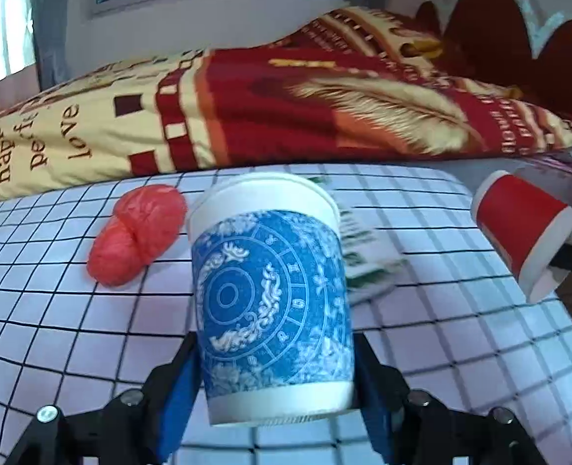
[request] closer to camera: the surface at (x=210, y=40) or the surface at (x=437, y=27)?
[reply] surface at (x=437, y=27)
[request] Taking depth into account, what's the distance between the surface at (x=365, y=158) and the surface at (x=420, y=116) in cm? Digits only.
[reply] 12.9
[request] Would you say the surface at (x=437, y=47) or the surface at (x=365, y=158) is farther from the camera?
[reply] surface at (x=437, y=47)
[request] Work out how far the surface at (x=437, y=27) is from the surface at (x=178, y=365). Answer in cm. Digits only.
[reply] 186.5
[request] I want to know how far the surface at (x=178, y=365) is from the camera. Answer in cm. Digits only.
[reply] 8.5
[request] Along the viewing direction, how far away is the surface at (x=288, y=205) in cm? Digits only.
[reply] 10.3
[request] Please give distance of the surface at (x=288, y=205) from the surface at (x=210, y=40). Answer in cm. Digits only.
[reply] 183.1
[request] I need to know if the surface at (x=420, y=116) is closer than 80 cm to the camera.
[reply] Yes.
